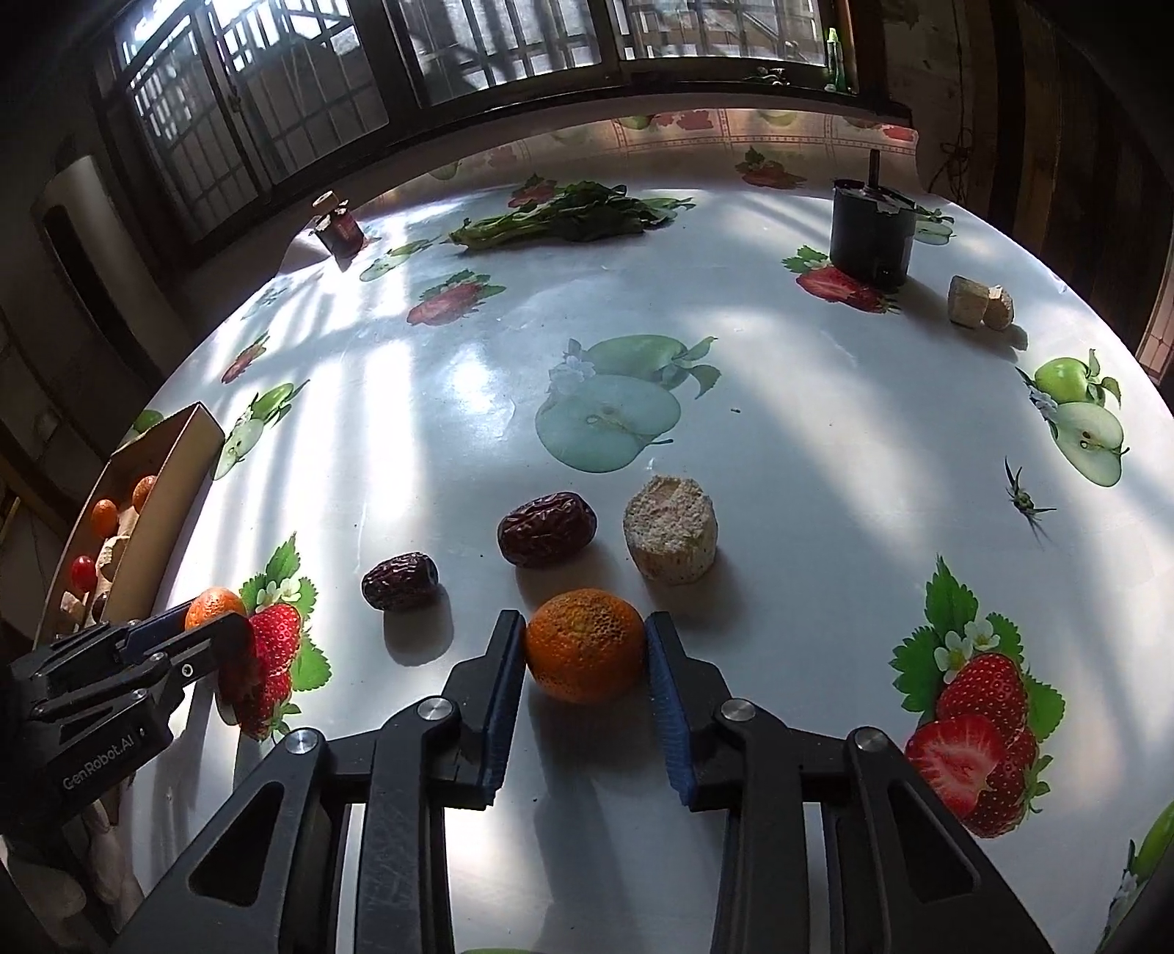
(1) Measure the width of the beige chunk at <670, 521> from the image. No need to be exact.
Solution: 1 in
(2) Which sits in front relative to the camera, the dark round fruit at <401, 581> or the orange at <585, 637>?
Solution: the orange
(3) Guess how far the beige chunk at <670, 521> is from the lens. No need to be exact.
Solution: 5 in
